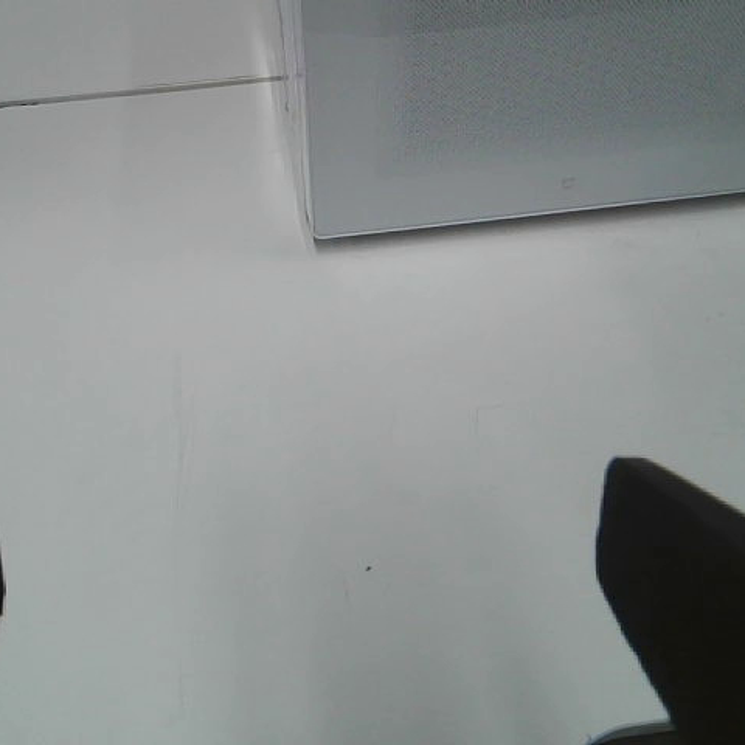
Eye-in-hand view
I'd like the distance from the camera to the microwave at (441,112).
Roughly 461 millimetres
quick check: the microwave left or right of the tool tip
Right
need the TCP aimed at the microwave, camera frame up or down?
Up
